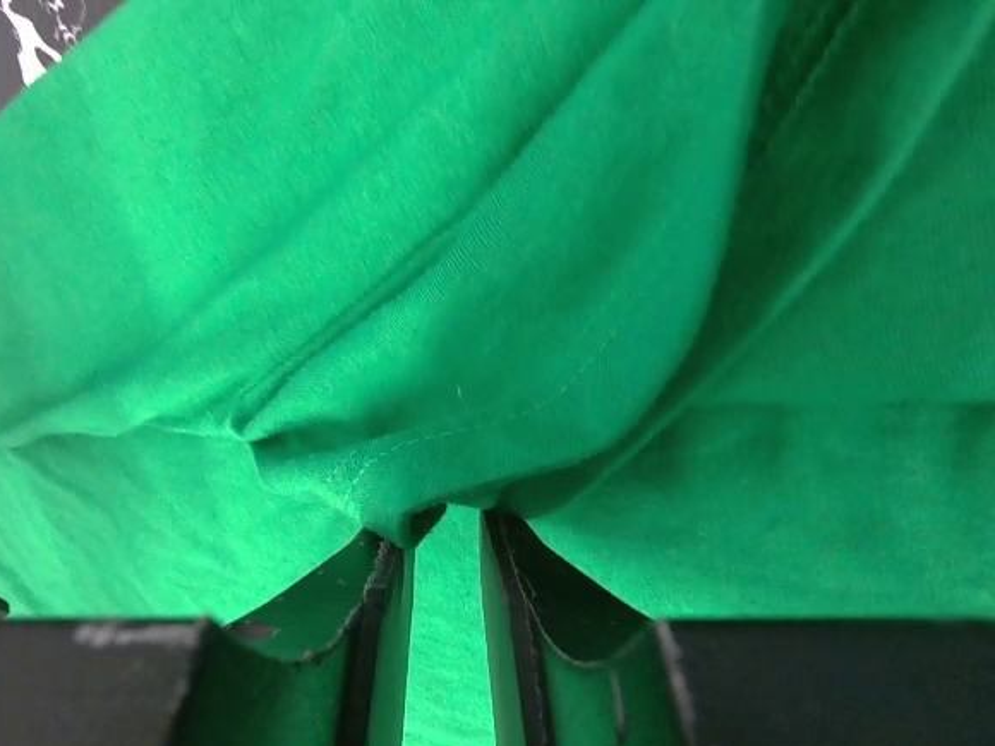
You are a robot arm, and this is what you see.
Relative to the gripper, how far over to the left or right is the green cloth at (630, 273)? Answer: right 0.029 meters
